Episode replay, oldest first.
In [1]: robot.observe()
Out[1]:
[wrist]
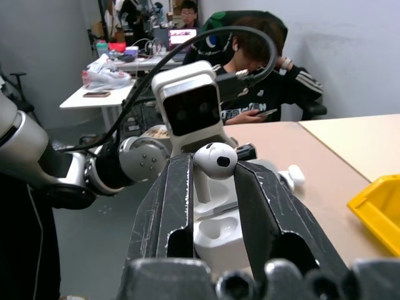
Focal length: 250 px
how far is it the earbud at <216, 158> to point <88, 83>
1552 millimetres.

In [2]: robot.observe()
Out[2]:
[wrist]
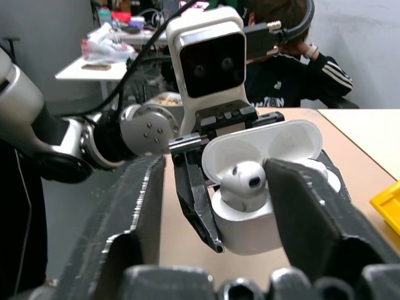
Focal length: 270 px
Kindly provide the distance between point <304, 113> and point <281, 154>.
606 millimetres.

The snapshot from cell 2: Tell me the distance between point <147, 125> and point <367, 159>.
425 millimetres.

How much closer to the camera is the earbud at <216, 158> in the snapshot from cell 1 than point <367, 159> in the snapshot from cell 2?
388 millimetres.

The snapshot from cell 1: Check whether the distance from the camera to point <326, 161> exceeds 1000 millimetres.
Nope.

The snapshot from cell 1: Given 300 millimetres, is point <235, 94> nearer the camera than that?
Yep.

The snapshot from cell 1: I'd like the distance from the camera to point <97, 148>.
315 millimetres.

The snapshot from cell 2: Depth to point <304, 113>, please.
669 millimetres.

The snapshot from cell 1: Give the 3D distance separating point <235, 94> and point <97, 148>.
203 millimetres.

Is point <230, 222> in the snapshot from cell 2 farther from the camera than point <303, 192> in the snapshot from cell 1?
Nope.

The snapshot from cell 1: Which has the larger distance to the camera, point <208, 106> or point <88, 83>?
Point <88, 83>.

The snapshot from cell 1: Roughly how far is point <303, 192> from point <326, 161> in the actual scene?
132 millimetres.

